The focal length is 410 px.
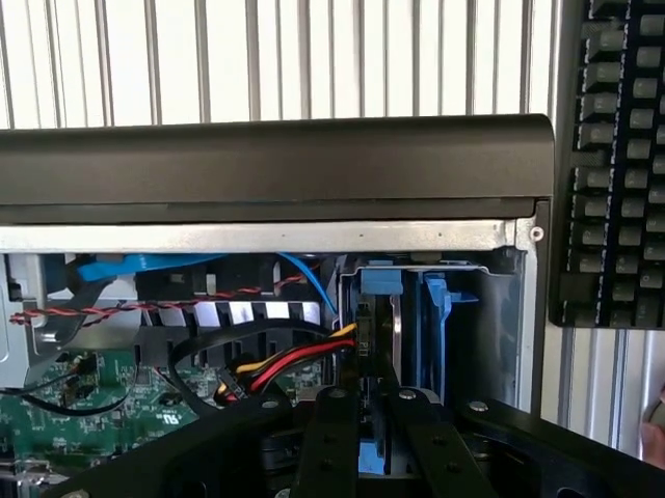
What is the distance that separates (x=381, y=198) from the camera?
0.472 ft

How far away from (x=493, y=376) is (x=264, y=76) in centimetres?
26.6

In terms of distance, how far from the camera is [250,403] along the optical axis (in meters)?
0.103

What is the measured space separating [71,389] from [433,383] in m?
0.296

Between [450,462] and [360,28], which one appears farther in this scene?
[360,28]

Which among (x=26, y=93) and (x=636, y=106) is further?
(x=26, y=93)

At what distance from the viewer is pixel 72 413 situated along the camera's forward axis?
12.38 inches

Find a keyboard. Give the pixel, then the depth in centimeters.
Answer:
(618, 166), 27.0 centimeters

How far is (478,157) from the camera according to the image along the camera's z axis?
0.463 feet

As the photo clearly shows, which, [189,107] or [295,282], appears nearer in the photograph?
[295,282]

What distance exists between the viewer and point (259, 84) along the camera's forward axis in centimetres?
31.8

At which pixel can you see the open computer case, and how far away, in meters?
(271,166), 0.146 meters

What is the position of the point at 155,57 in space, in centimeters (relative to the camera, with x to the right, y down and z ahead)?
(-14.0, -15.5, 32.0)

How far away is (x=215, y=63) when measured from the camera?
1.044ft

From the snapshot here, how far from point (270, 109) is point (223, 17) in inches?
3.12

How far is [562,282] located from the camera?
295mm

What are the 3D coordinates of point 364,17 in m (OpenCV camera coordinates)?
(0.024, -0.180, 0.308)

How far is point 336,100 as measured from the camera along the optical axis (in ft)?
1.035

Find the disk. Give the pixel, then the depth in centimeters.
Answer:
(380,327), 17.0 centimeters

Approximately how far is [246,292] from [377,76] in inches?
7.88
